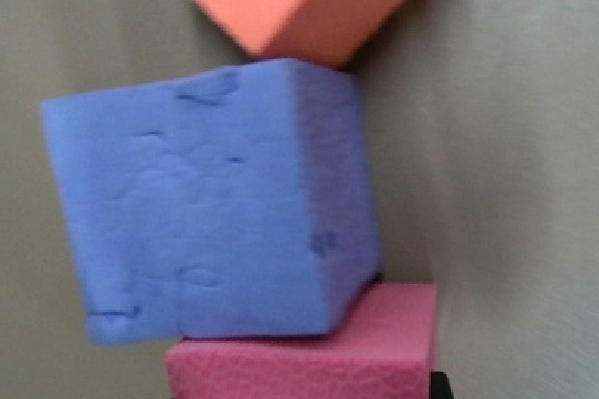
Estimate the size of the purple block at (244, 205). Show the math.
True size ≈ 7.9 cm
Endpoints: (70, 236), (368, 184)
Apparent size = √((368 - 70)² + (236 - 184)²) = 303 px
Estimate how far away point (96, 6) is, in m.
0.189
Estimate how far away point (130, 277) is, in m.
0.132
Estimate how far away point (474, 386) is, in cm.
17.9
